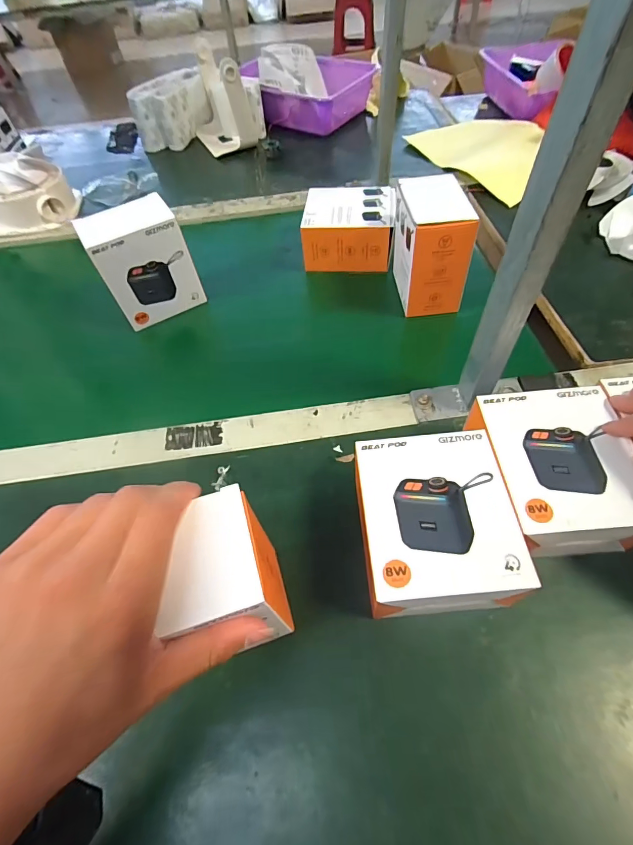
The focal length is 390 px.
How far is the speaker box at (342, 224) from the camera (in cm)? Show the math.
Opposite edges: (300, 226), (393, 226)
Physical size: about 12.6 cm
Size in pixels = 393 - 300 = 93 px
Depth = focal length * physical size / size in pixels = 390 * 12.6 / 93 = 52.8 cm
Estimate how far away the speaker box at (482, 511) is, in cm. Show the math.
Opposite edges: (435, 433), (457, 611)
Physical size: about 13.0 cm
Size in pixels = sqrt((457 - 435)^2 + (611 - 433)^2) = 179 px
Depth = focal length * physical size / size in pixels = 390 * 13.0 / 179 = 28.3 cm
